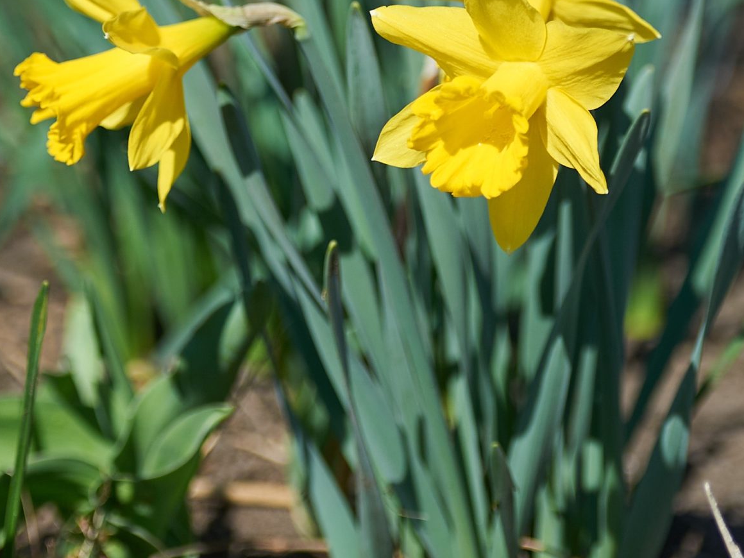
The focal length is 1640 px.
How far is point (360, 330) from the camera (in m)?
0.523
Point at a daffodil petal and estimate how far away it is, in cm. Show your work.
Position in the image: (524, 194)
Endpoints: (505, 250), (542, 115)
Apparent span = sqrt((542 - 505)^2 + (250 - 115)^2) = 140 px
Physical span: about 3.9 cm
Distance from the camera = focal length * physical span / apparent span = 1640 * 3.9 / 140 = 45.7 cm
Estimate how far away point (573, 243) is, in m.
0.499
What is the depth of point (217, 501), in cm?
68.9
